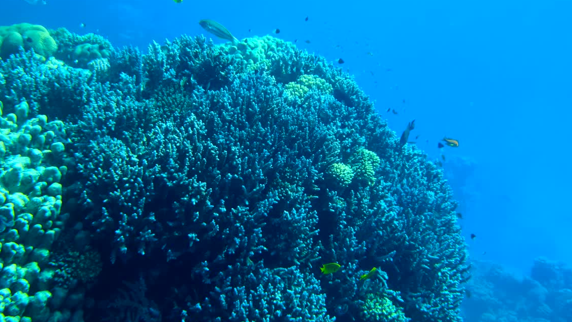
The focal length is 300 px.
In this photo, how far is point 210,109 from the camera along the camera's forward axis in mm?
4512

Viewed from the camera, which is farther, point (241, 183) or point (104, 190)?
point (241, 183)

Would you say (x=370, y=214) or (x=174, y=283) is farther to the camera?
(x=370, y=214)

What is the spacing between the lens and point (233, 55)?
21.3ft

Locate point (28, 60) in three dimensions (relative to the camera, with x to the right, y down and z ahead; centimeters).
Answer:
(-407, -158, 460)

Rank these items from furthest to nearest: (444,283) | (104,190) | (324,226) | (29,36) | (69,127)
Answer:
1. (29,36)
2. (444,283)
3. (324,226)
4. (69,127)
5. (104,190)

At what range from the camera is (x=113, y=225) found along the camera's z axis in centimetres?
284

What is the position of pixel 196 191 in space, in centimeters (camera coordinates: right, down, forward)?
(-96, 33, 313)

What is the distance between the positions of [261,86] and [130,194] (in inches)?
127

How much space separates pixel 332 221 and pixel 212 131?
7.11 ft

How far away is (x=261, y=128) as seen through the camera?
422 cm

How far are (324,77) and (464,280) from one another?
5.50 metres

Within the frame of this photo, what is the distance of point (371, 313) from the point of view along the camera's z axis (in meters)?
3.89

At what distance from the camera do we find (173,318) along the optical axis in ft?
9.73

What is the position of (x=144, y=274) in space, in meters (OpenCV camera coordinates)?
(-1.49, 1.19, 3.05)

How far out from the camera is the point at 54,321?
8.04 feet

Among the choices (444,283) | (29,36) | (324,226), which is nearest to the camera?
(324,226)

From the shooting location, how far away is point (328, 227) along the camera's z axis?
4.37 meters

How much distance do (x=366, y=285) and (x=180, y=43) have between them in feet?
18.6

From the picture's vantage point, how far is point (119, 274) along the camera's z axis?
9.87 ft

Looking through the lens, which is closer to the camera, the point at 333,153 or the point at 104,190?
the point at 104,190

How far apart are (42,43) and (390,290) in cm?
852

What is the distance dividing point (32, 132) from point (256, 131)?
254 centimetres
